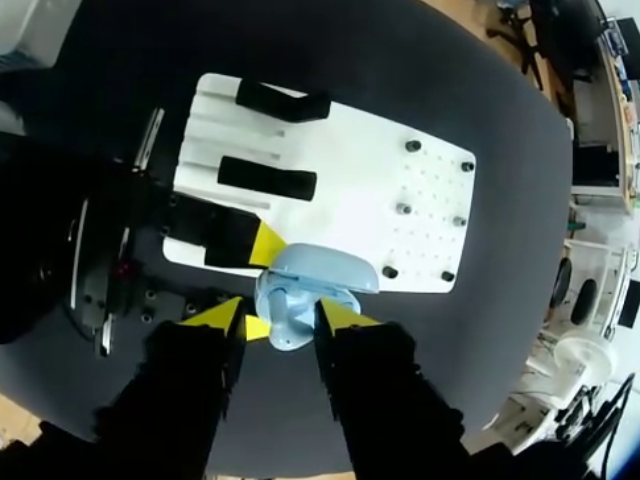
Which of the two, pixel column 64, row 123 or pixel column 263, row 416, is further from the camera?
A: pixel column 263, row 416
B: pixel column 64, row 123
A: pixel column 263, row 416
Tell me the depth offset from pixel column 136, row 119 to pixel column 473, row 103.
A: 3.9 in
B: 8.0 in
A: 3.9 in
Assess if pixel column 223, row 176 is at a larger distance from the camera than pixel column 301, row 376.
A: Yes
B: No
B: No
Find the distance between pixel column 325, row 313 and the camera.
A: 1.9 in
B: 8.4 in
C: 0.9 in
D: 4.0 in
D: 4.0 in
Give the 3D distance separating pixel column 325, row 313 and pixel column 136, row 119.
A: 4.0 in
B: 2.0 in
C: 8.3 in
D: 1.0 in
C: 8.3 in
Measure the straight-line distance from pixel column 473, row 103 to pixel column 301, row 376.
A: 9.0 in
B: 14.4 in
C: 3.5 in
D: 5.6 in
B: 14.4 in
